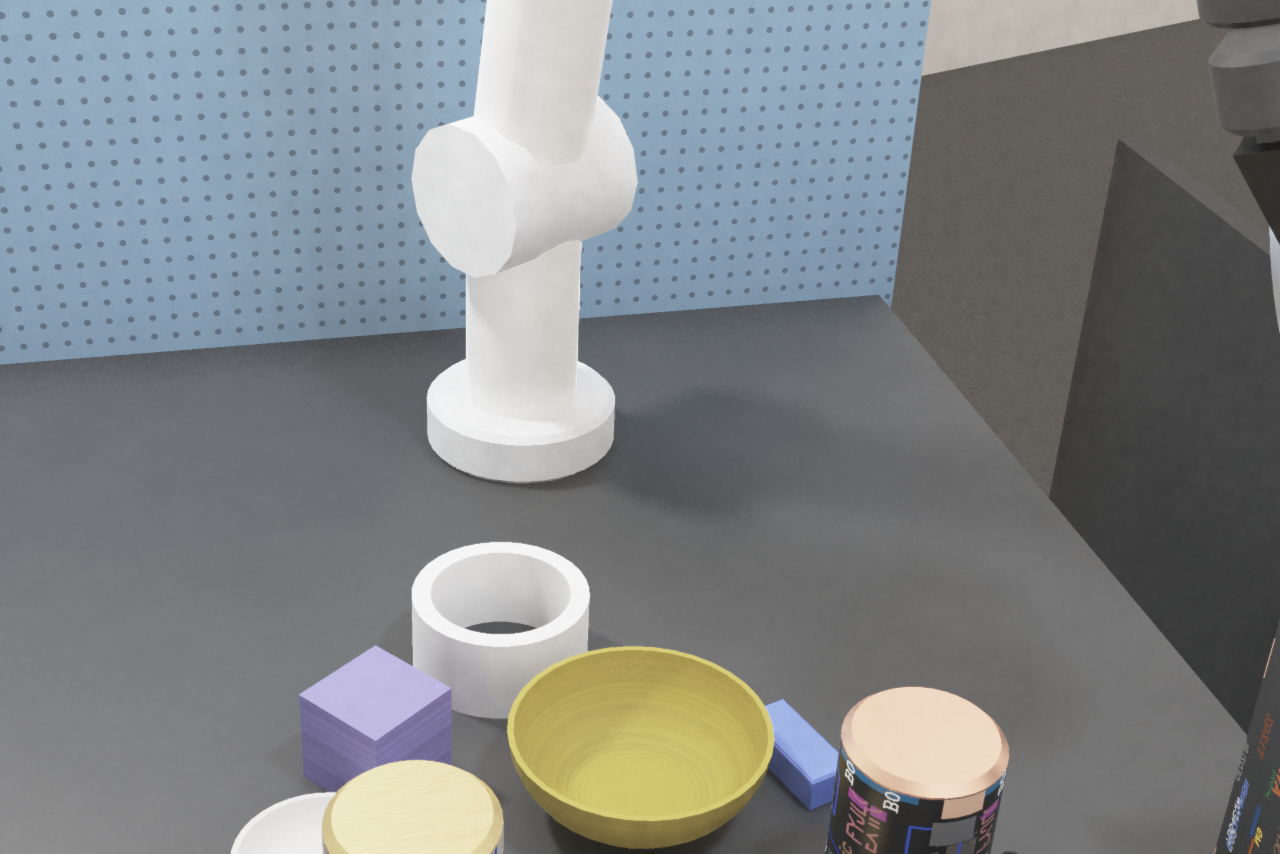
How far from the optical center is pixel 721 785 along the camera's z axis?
913 millimetres

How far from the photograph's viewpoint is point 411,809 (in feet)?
2.44

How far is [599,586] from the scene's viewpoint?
1.07m

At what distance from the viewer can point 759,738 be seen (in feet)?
2.98

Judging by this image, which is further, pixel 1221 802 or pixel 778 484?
pixel 778 484

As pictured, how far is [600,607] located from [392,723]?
0.21 meters

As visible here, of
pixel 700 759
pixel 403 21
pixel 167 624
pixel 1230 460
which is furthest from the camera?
pixel 1230 460

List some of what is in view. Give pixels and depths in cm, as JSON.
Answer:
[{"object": "block", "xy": [801, 757], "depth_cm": 91.9}]

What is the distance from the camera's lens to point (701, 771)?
0.93 m

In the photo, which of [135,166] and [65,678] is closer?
[65,678]

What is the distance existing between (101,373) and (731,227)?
0.47m

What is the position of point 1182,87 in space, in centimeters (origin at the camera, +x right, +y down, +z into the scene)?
(135.5, -84.8, 452.1)

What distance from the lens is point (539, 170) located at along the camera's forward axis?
1.07 m

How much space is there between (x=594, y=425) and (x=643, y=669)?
25.6 centimetres

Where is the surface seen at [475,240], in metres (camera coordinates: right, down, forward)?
(-0.099, -0.113, 1.094)

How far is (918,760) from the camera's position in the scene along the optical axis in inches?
30.87

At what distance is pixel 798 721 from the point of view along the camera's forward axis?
943 mm

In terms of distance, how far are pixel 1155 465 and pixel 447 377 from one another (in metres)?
0.58
